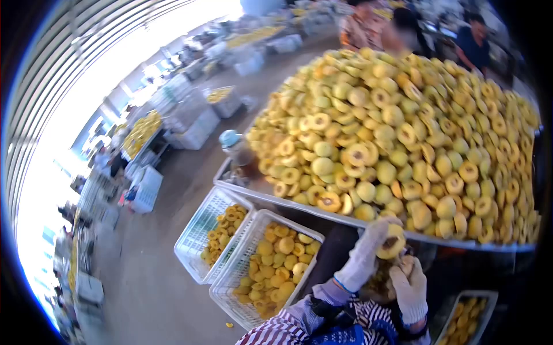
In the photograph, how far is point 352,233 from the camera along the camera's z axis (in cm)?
46.0

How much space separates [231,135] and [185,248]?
794 mm

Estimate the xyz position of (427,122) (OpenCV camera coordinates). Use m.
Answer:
(0.488, -0.152, 0.398)

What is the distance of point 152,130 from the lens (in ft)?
6.056

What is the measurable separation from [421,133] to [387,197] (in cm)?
24.2

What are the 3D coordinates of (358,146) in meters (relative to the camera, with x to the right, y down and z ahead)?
(0.261, -0.073, 0.513)

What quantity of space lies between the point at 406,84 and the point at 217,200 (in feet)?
3.804

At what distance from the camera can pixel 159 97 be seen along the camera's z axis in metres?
1.759

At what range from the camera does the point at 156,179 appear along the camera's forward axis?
1.768 metres

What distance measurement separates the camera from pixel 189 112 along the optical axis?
1844 millimetres

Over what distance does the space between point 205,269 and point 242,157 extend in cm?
74.4

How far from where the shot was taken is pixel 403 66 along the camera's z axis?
448mm

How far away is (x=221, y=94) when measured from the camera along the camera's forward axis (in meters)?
2.052

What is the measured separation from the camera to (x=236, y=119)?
208.5 cm

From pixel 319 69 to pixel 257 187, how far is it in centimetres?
59.5

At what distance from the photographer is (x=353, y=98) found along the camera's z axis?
0.548m

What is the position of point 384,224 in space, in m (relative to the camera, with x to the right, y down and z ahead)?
(0.197, 0.098, 0.266)
